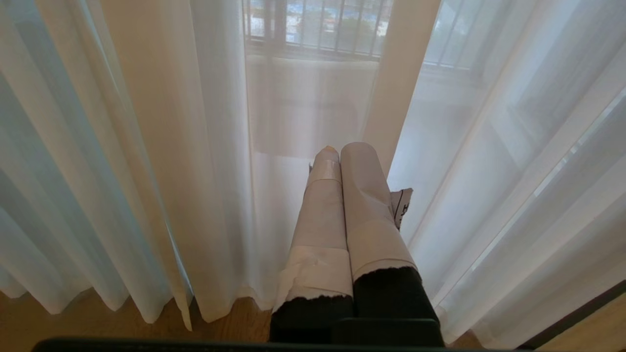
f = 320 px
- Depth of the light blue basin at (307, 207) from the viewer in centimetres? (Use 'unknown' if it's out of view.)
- unknown
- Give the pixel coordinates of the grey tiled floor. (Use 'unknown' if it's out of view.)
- unknown
